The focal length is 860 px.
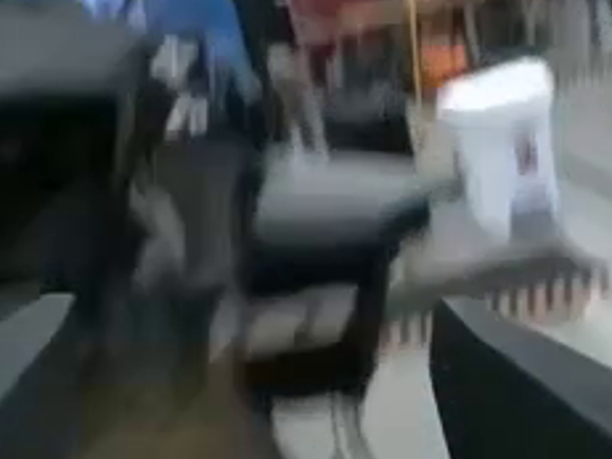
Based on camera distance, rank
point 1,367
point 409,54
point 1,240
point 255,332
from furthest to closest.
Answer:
point 409,54, point 255,332, point 1,240, point 1,367

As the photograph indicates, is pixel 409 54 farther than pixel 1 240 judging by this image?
Yes

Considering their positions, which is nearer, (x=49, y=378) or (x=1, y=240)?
(x=49, y=378)

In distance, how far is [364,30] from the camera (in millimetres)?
5501

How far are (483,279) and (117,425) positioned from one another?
312.1 centimetres

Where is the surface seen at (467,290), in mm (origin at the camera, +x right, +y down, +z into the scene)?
(562, 214, 3208)

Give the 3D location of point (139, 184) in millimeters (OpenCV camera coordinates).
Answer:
(-46, -12, 232)

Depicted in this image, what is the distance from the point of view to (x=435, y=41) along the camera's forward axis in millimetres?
5575

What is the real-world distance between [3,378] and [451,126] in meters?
3.58

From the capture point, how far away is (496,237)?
11.897 feet

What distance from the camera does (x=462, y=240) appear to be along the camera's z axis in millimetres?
3673

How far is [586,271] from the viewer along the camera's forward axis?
3.17 metres

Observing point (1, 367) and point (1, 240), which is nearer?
point (1, 367)

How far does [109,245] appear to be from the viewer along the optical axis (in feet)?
0.74

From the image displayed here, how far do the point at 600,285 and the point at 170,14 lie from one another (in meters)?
2.42

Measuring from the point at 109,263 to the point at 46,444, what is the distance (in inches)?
5.48

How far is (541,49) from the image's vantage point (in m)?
5.70

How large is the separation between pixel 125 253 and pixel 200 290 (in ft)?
0.08

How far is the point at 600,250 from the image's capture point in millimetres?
3315

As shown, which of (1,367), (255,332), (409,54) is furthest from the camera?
(409,54)

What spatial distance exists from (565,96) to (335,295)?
5537mm

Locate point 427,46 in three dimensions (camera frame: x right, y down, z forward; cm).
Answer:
(75.3, -116.7, 558.2)

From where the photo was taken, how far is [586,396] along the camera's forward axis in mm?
82
